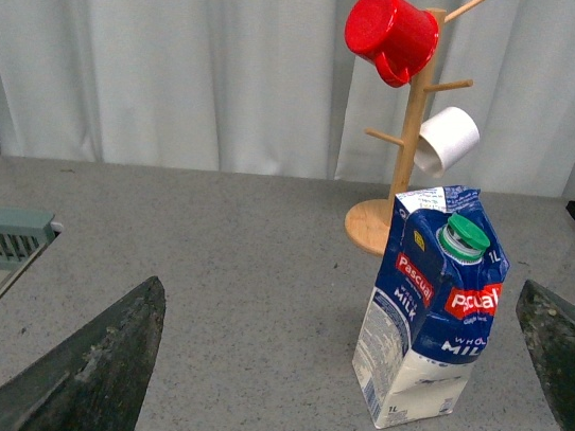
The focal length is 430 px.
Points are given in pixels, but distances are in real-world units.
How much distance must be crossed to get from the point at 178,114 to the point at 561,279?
1.951 feet

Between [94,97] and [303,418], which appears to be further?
[94,97]

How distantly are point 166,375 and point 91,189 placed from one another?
0.378 metres

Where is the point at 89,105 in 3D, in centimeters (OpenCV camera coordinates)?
(-32.0, -17.9, 69.1)

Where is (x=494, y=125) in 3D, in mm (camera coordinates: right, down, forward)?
(326, -142, 654)

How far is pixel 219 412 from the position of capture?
36.4 centimetres

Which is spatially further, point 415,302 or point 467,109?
point 467,109

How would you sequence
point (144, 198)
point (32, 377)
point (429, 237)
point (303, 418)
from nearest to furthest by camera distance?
point (32, 377), point (429, 237), point (303, 418), point (144, 198)

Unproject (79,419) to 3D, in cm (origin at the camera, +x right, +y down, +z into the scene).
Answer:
(-3.3, 3.3, 6.8)

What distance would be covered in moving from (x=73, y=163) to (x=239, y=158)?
28.1 cm

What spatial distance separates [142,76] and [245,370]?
46.9 centimetres

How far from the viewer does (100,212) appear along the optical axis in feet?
2.001

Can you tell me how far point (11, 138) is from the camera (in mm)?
732

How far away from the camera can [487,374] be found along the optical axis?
0.406 metres

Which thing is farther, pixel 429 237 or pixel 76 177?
pixel 76 177

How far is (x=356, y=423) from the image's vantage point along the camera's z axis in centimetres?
36.2

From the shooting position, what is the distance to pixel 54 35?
0.628 meters

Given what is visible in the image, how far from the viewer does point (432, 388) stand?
12.84 inches

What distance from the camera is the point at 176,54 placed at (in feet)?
2.045

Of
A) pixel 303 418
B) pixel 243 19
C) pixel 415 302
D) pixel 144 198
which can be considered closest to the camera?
pixel 415 302

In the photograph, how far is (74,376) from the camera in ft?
0.221

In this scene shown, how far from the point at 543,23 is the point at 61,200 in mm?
727

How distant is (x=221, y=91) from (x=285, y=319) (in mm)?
381
